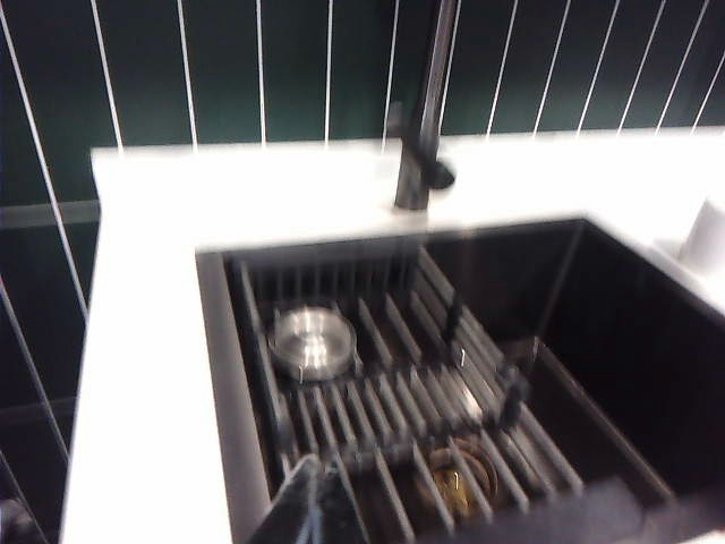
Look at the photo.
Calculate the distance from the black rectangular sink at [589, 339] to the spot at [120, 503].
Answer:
562 mm
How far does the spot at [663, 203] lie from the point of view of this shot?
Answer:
721 mm
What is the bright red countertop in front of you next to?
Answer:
The countertop is white, beside a sink.
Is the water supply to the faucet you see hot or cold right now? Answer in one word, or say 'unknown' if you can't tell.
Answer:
Unknown
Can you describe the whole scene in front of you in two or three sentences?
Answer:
I see a dark sink set into a white countertop, with a dark faucet behind it and dark green tiles with pale vertical lines on the wall. A slatted rack sits in the left part of the sink and holds a shiny round metal object. The picture is a bit blurry, and part of a pale object is visible at the right edge.
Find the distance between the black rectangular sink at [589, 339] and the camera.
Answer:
662 mm
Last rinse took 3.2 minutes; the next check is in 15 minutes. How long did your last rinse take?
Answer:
The last rinse took 3.2 minutes.
